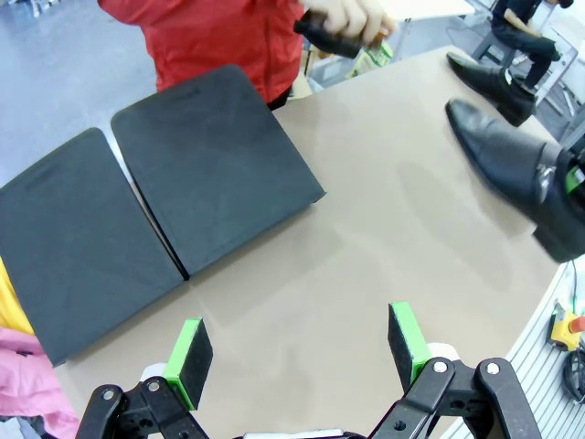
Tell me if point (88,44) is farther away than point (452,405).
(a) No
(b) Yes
b
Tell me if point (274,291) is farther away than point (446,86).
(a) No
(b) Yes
a
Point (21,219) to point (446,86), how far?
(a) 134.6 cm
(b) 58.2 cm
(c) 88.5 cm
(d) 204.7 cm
c
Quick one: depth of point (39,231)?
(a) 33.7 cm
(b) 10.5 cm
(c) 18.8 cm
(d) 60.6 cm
a
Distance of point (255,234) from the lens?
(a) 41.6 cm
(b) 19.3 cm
a
